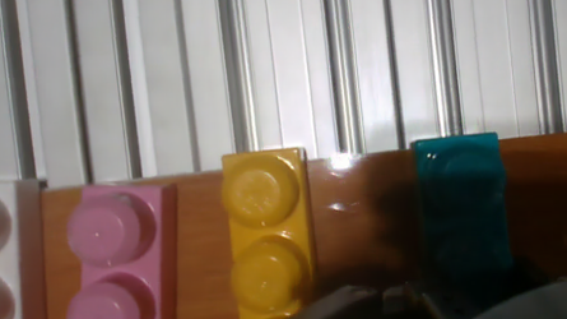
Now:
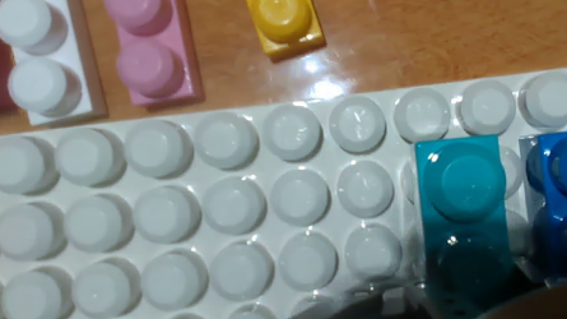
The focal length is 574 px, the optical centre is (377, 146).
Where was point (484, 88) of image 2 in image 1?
out of view
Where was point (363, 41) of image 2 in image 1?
out of view
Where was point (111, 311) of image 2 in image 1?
out of view
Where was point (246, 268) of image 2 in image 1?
out of view
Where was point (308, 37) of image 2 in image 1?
out of view
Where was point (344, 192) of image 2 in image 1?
out of view
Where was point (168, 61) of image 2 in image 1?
out of view
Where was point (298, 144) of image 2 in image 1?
out of view
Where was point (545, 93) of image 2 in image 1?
out of view
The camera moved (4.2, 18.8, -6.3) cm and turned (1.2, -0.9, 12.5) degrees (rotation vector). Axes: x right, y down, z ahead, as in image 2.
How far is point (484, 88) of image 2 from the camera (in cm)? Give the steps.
In image 1: out of view, so can't triangulate
Depth ~ 27.8 cm
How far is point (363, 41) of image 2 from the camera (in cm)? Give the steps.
In image 1: out of view, so can't triangulate
Depth ~ 31.2 cm
